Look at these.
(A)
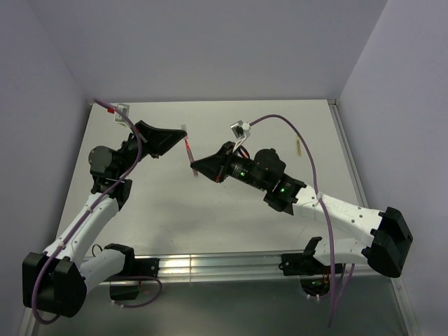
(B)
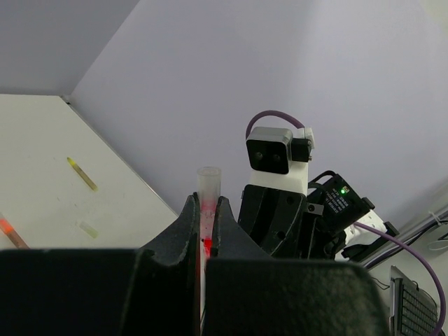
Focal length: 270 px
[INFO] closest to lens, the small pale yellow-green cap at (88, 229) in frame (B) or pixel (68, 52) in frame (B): small pale yellow-green cap at (88, 229) in frame (B)
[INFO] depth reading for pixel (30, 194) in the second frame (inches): 20.1
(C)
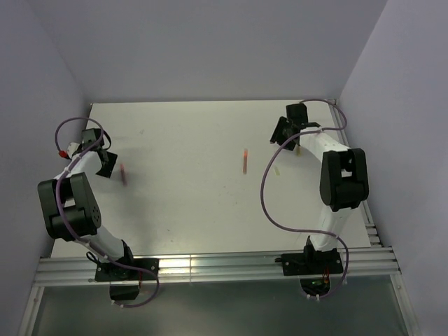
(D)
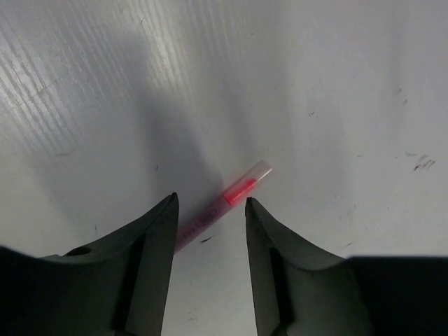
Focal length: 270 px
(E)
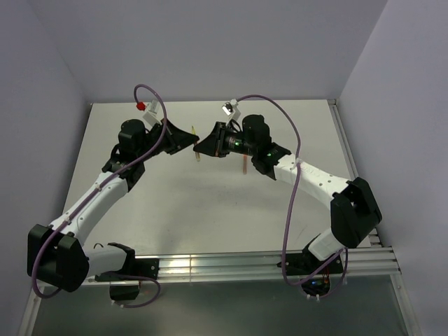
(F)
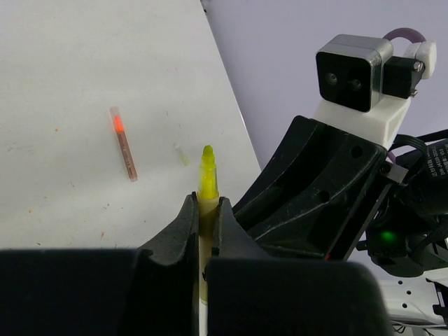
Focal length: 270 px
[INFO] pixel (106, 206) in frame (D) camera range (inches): 6.8
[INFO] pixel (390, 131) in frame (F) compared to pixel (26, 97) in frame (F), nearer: pixel (390, 131) in frame (F)
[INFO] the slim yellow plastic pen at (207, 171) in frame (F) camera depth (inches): 4.9
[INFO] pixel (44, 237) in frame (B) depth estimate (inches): 18.7
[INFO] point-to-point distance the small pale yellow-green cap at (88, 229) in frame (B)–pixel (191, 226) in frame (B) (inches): 21.2
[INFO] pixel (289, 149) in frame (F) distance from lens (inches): 7.3
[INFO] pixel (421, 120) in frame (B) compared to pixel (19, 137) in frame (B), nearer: pixel (19, 137) in frame (B)
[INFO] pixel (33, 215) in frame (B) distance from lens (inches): 19.2
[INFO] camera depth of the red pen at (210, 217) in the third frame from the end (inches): 7.9
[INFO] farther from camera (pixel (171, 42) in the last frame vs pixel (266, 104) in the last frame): pixel (266, 104) in the last frame
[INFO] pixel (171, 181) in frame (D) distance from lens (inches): 7.1
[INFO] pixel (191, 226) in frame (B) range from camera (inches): 3.9
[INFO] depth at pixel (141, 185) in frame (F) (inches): 17.5
